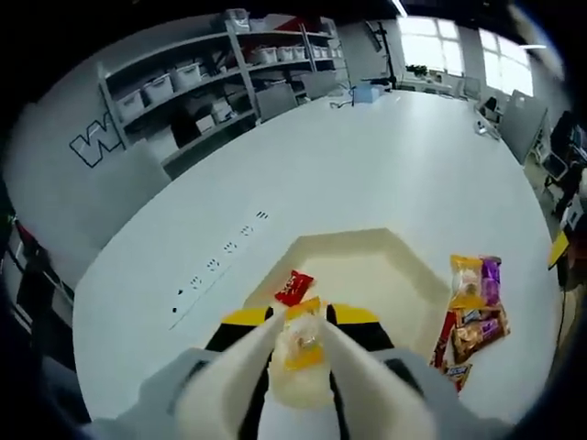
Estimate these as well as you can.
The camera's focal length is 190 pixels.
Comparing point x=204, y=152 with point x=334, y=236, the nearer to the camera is point x=334, y=236.
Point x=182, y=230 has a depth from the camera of 386 mm.
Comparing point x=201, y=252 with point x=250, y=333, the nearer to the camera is point x=250, y=333.
